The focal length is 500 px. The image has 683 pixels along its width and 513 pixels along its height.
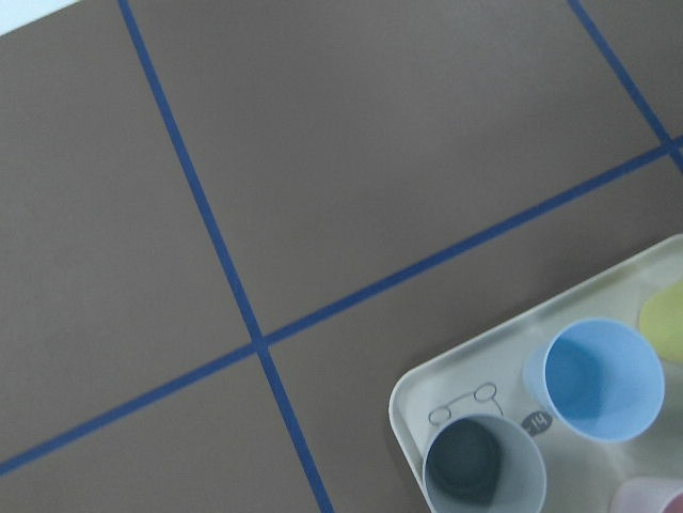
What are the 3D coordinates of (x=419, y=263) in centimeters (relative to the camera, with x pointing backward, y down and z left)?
(-43.0, 0.3, -6.7)

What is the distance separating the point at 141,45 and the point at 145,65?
2.4 cm

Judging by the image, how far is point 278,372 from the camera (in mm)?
416

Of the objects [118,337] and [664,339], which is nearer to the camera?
[664,339]

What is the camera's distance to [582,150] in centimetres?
44.4

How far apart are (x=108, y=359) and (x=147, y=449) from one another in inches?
3.29

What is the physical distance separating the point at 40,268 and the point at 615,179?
521mm

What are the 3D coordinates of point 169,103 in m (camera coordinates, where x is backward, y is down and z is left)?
(-0.479, -0.151, 0.167)

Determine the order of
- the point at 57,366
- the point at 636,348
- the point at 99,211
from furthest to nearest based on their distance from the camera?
1. the point at 99,211
2. the point at 57,366
3. the point at 636,348

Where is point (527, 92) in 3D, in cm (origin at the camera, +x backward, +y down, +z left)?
(-46.0, -15.5, -17.2)

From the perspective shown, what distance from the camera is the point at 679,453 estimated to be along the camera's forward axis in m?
0.38

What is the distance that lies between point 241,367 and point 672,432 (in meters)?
0.35

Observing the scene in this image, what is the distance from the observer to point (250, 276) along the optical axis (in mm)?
436

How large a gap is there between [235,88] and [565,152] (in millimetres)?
313

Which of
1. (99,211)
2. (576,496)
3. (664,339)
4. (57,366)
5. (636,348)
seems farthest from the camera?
(99,211)

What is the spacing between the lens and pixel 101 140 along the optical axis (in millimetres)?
475

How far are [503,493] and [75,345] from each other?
36.8 cm

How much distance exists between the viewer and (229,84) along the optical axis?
480 millimetres

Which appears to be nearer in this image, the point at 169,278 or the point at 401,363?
the point at 401,363

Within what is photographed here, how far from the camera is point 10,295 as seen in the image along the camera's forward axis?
0.45 m

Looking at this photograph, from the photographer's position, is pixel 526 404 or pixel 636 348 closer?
pixel 636 348

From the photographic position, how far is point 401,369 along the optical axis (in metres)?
0.41

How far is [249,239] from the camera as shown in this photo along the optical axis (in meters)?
0.44
